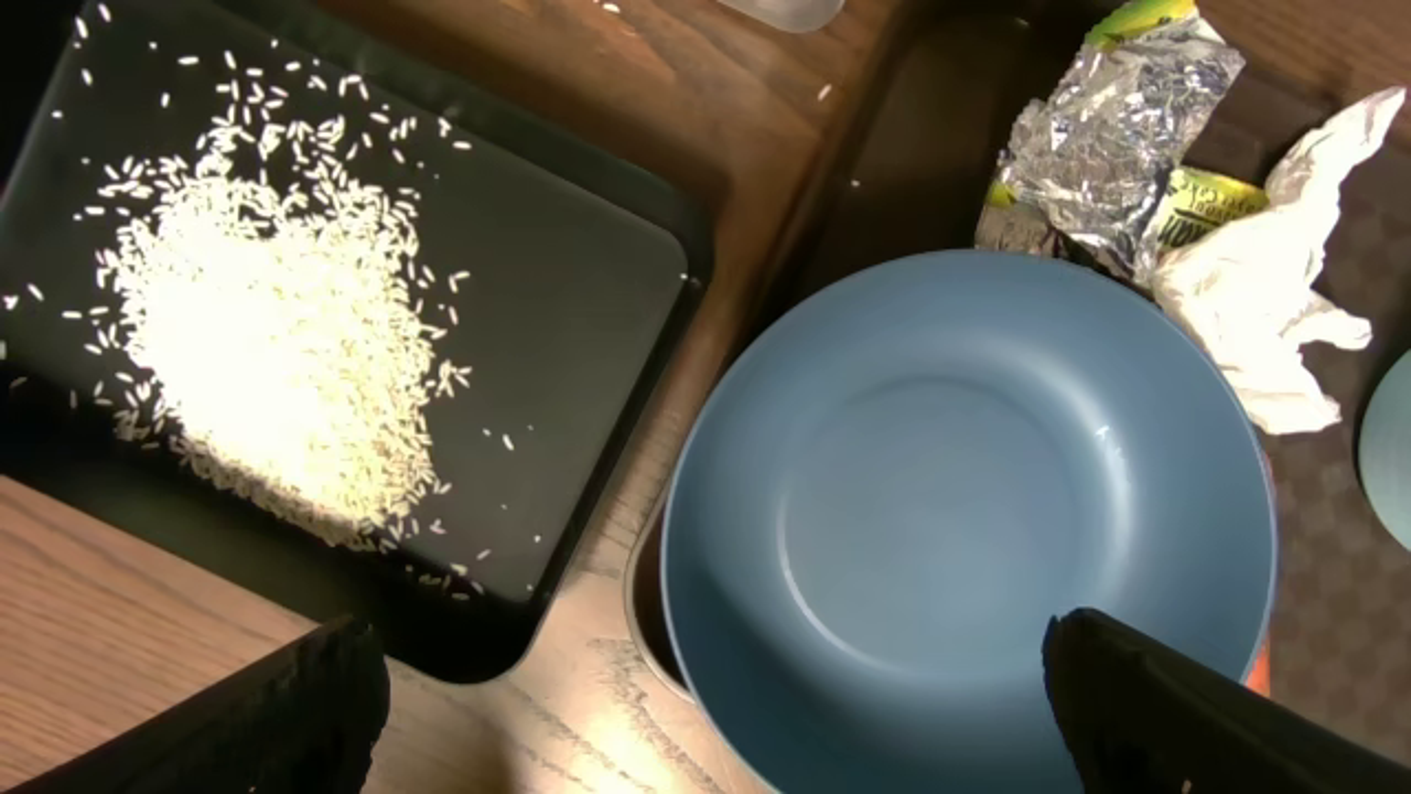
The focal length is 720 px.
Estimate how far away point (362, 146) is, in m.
0.268
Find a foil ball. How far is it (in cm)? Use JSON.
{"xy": [1114, 120], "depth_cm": 23.1}
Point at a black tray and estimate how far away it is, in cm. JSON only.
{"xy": [576, 290], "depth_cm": 27.3}
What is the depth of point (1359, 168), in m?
0.270
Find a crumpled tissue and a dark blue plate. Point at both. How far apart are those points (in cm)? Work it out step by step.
Crumpled tissue: at (1268, 265), depth: about 24.7 cm
Dark blue plate: at (971, 508), depth: about 27.8 cm
Difference in the image plane: about 12.9 cm
Depth difference = 27.8 - 24.7 = 3.1 cm
Distance = sqrt(difference in the image plane^2 + depth difference^2) = sqrt(12.9^2 + 3.1^2) = 13.3 cm
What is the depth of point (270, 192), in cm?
26.9
